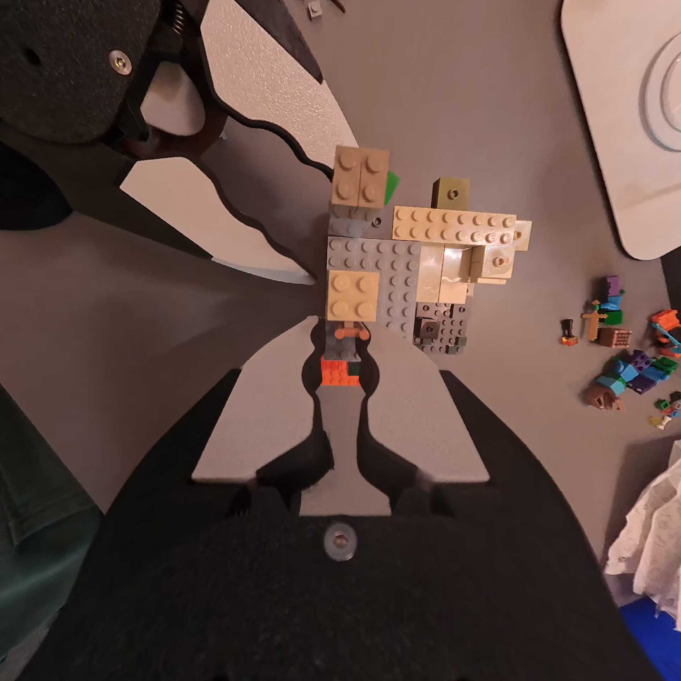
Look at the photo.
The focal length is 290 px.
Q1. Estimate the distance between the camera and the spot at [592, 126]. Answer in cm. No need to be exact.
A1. 23

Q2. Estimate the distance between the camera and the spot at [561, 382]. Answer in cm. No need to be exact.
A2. 28

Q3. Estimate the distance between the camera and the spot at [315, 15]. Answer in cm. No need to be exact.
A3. 20

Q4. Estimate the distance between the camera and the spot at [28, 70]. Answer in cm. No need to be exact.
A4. 9

